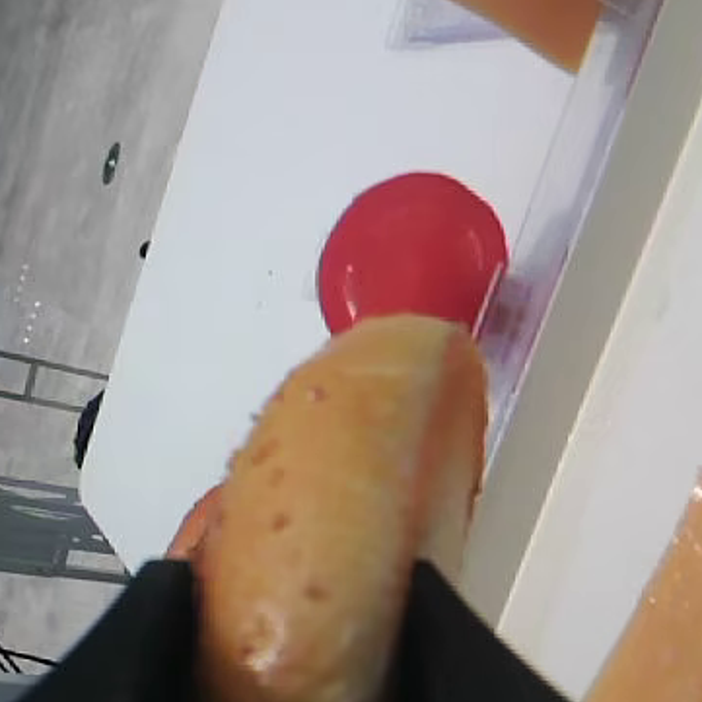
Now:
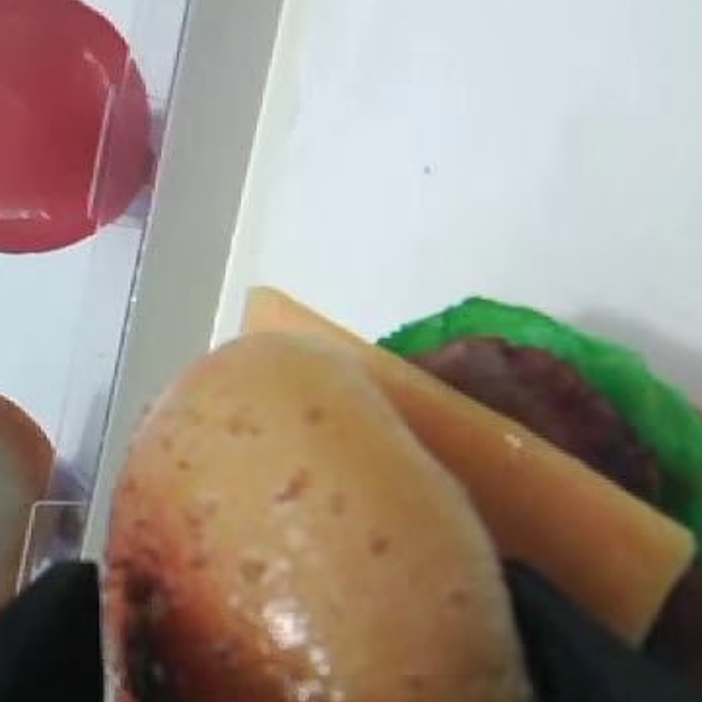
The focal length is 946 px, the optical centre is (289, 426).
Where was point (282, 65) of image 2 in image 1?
[649, 260]
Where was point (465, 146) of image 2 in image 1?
out of view
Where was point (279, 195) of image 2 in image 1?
[637, 364]
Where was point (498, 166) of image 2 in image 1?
out of view
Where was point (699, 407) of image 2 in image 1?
out of view
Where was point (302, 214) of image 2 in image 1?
[661, 384]
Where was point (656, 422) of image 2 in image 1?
out of view
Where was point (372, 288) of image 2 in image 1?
out of view
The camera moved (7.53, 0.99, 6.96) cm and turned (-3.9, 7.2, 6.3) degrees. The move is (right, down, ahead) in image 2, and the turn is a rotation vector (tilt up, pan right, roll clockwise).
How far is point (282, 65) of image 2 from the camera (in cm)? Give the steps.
In image 1: (649, 260)
Lens distortion: small
Without the rotation = (649, 260) rotated by (3.9, -7.2, -6.3) degrees = (500, 169)
Shift in x = 500 - 282 = 218 px
Pixels from centre = 500 - 289 = 211 px
Depth = (focal length * move right - pixels from centre * move ahead) / shift = (946 * 7.53 - 211 * 6.96) / 218 = (7123.38 - 1468.56) / 218 = 5654.82 / 218 = 25.9 cm
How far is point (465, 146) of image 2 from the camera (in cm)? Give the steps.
In image 1: out of view, so can't triangulate
Estimated depth ~ 21.1 cm
